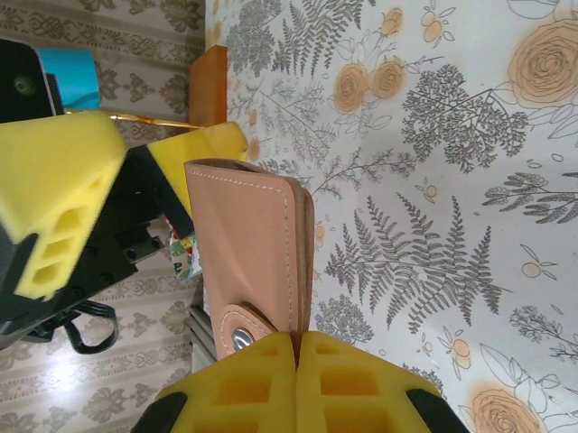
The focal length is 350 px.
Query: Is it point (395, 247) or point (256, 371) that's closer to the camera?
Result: point (256, 371)
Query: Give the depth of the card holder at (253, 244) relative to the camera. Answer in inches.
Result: 3.8
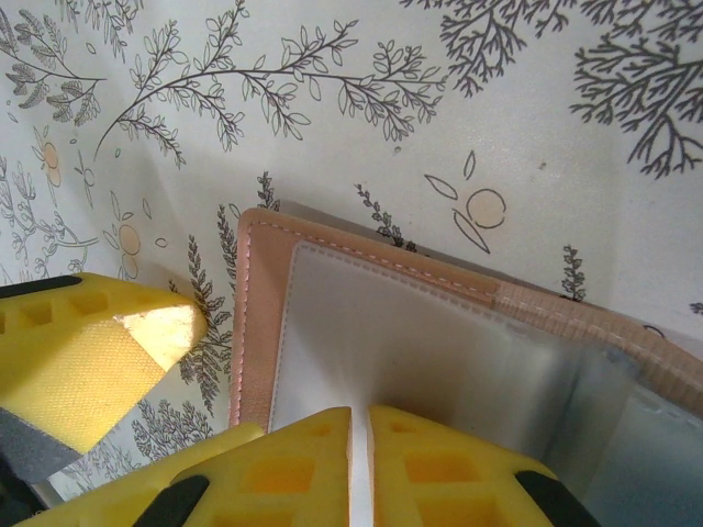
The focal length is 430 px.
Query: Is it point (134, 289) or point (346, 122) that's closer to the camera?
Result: point (346, 122)
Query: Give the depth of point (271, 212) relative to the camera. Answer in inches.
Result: 4.1
